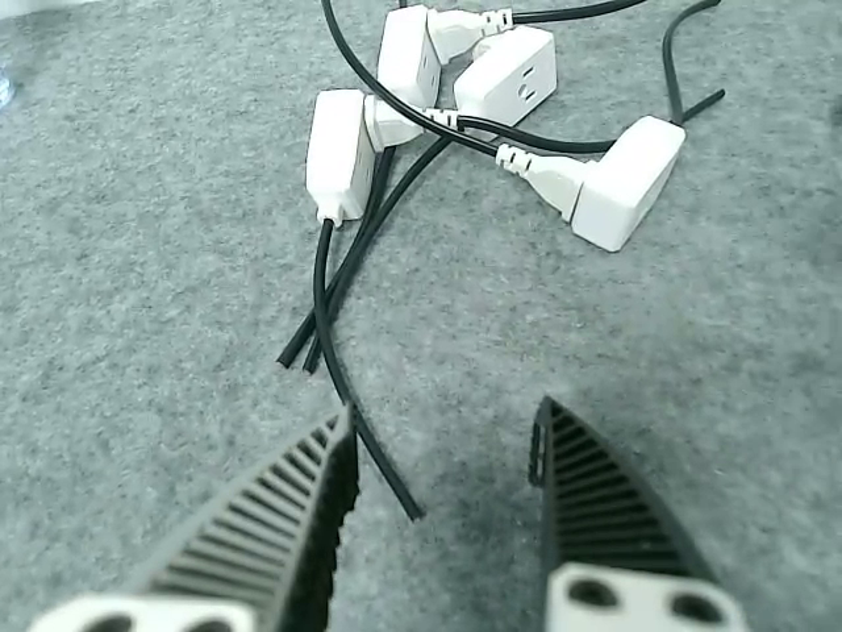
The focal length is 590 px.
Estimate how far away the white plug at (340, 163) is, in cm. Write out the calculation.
True size ≈ 5.7 cm
Endpoints: (336, 224), (345, 90)
Apparent size = sqrt((345 - 336)^2 + (224 - 90)^2) = 134 px
Depth = focal length * true size / apparent size = 590 * 5.7 / 134 = 25.1 cm
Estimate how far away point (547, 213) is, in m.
0.245
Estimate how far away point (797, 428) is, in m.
0.186
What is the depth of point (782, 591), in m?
0.162
